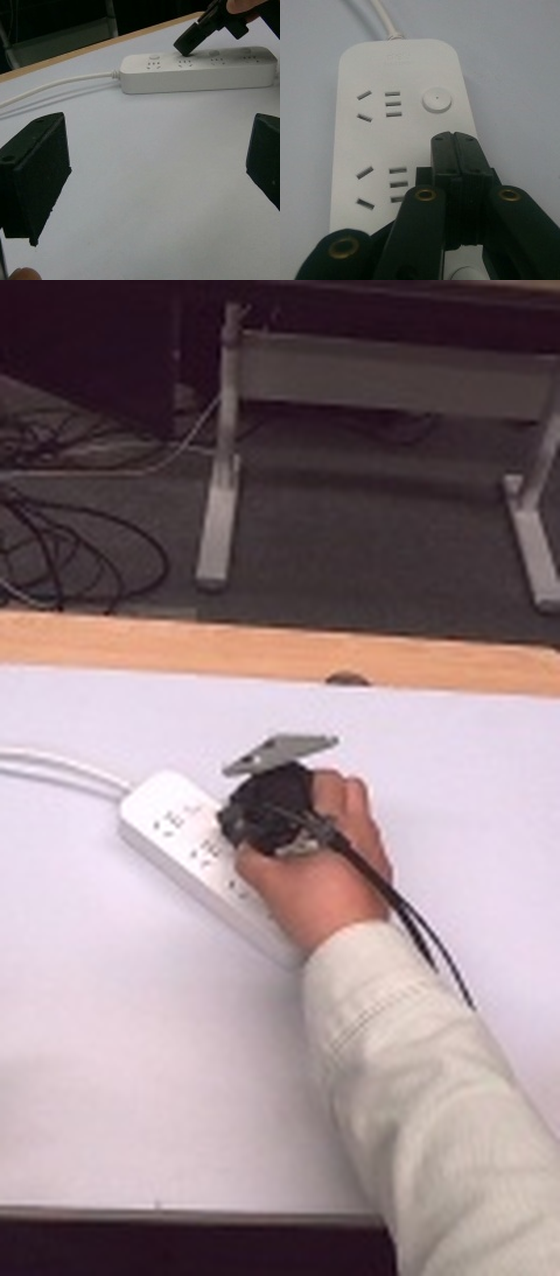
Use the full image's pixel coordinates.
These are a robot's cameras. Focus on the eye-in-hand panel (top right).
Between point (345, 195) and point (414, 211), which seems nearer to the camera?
point (414, 211)

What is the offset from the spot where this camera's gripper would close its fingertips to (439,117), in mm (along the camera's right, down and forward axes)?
(-1, -19, 10)

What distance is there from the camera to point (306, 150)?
0.483 ft

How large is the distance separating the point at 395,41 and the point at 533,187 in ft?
0.375

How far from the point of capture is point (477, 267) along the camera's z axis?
0.080 meters

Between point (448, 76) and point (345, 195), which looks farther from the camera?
point (448, 76)

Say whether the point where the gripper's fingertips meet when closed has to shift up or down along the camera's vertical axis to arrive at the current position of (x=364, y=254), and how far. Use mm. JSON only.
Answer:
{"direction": "down", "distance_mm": 16}

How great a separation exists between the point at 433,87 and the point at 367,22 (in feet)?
0.353

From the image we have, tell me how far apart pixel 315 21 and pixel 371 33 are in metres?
0.047

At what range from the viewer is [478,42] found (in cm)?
19.3

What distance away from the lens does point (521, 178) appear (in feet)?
0.468

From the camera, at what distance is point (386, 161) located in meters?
0.110

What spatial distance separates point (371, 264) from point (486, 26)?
19.9 cm

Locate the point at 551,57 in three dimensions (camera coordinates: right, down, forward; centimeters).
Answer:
(9.9, -6.2, 18.8)

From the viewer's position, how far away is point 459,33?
0.647 feet

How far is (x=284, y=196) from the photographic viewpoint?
0.134 metres

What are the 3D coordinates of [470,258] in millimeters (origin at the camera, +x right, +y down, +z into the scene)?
(16, 38, 81)

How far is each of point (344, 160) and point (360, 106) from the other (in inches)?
1.13

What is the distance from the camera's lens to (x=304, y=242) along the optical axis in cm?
12.4

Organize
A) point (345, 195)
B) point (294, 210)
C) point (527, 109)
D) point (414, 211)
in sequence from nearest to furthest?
point (414, 211)
point (345, 195)
point (294, 210)
point (527, 109)

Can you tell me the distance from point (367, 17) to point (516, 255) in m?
0.204

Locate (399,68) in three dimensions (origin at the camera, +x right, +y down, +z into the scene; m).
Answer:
(-0.011, -0.038, 0.136)

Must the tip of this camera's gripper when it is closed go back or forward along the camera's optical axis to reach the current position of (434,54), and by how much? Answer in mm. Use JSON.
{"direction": "forward", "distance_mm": 29}

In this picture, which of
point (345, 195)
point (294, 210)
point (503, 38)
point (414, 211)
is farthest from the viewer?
point (503, 38)

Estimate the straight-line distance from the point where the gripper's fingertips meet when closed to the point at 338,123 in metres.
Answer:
0.052

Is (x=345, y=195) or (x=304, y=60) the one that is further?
(x=304, y=60)

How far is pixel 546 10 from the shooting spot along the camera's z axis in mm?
213
